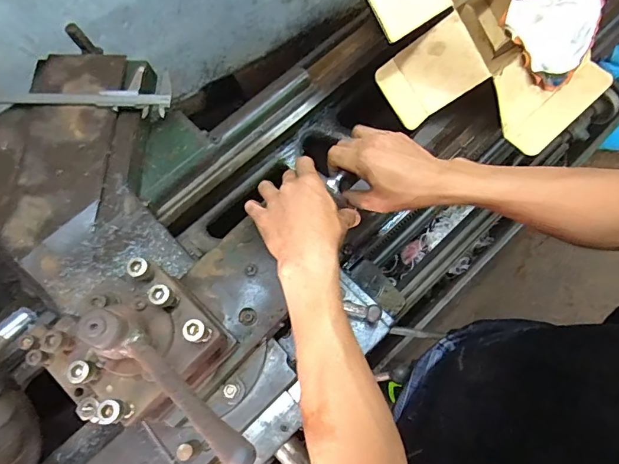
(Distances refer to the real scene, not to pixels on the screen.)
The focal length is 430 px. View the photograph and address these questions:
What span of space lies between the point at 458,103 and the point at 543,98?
15.6cm

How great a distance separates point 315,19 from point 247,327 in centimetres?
164.9

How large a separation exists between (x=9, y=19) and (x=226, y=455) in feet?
4.629

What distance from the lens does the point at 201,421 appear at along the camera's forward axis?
0.290 m

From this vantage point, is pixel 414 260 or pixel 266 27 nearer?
pixel 414 260

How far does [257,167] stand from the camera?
28.93 inches

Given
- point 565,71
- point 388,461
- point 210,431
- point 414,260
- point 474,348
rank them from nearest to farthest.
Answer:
point 210,431, point 388,461, point 474,348, point 565,71, point 414,260

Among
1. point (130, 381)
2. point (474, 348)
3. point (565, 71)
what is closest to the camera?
point (130, 381)

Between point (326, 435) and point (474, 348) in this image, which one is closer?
point (326, 435)

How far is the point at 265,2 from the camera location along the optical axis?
1.605 meters

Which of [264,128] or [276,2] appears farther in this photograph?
[276,2]

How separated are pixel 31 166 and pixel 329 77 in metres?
0.459

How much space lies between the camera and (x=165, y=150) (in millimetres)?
676

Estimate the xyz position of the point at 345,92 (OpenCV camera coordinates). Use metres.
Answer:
(0.063, -0.233, 0.746)

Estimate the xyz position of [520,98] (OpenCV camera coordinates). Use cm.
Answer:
(33.0, -20.7, 67.0)

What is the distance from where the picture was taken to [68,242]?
58.2 cm

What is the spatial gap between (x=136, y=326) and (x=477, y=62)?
55.1cm

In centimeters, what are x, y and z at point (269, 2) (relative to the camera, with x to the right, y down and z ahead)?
(-13.6, -81.1, 161.8)

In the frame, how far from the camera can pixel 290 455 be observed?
0.499m

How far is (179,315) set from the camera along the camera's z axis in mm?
418

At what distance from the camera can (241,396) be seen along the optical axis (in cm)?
49.6

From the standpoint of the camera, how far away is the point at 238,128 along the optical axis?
702 millimetres

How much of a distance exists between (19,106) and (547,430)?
0.755 meters
